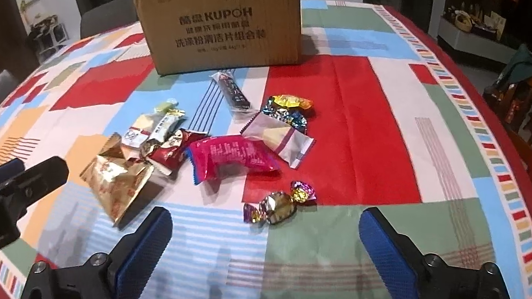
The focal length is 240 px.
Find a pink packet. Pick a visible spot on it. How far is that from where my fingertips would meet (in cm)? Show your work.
Where the fingertips would meet: pixel (267, 204), depth ≈ 12.9 cm
Pink packet: pixel (208, 153), depth ≈ 19.7 cm
Forward = object depth − fingertip depth = 19.7 − 12.9 = 6.8 cm
Right of the fingertips ≈ -4.8 cm
Down from the fingertips ≈ -2.4 cm
Distance = √(forward² + right² + down²) = √(6.8² + (-4.8)² + (-2.4)²) = 8.7 cm
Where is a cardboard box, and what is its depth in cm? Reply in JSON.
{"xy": [232, 15], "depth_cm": 29.2}
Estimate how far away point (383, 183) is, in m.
0.19
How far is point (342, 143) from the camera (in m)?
0.23
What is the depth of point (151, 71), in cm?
39.4
